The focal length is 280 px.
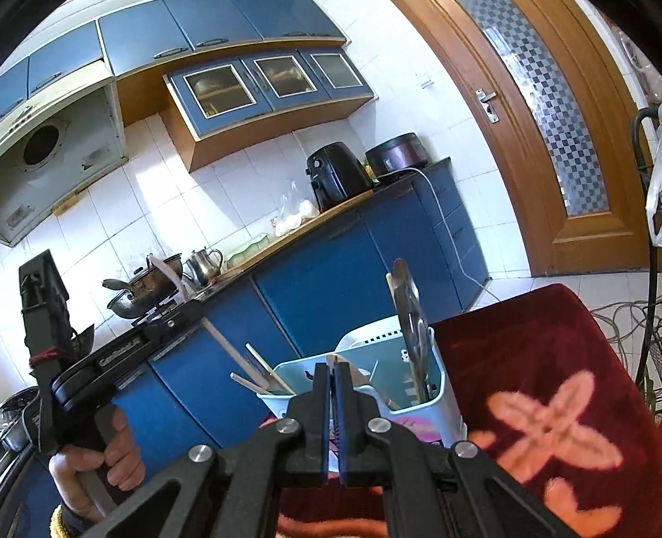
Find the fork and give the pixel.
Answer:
[218, 339]

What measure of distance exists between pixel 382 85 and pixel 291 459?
5.889ft

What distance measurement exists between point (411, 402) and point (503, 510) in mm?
253

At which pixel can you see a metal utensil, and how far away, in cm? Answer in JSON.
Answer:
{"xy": [409, 311], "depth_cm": 23.0}

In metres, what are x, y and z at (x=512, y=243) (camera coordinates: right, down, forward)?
(1.015, -0.171, 1.350)

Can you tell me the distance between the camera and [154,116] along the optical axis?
3.538ft

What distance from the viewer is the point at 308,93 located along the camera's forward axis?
1.204m

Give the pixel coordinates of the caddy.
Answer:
(438, 394)

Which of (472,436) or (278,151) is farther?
(278,151)

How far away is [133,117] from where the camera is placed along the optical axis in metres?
0.972

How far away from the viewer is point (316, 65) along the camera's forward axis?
1254 millimetres

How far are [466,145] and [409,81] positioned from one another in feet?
1.570

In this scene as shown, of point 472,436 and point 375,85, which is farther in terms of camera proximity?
point 375,85

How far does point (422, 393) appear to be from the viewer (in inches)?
9.02

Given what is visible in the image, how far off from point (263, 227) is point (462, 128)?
45.56 inches

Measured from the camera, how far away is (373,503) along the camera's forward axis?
209 millimetres

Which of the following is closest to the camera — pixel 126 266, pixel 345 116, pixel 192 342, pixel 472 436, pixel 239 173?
pixel 472 436

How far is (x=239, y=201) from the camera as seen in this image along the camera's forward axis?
1296mm

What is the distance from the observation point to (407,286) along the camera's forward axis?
23.4 cm

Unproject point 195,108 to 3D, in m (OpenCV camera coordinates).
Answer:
(-0.536, -0.667, 0.912)
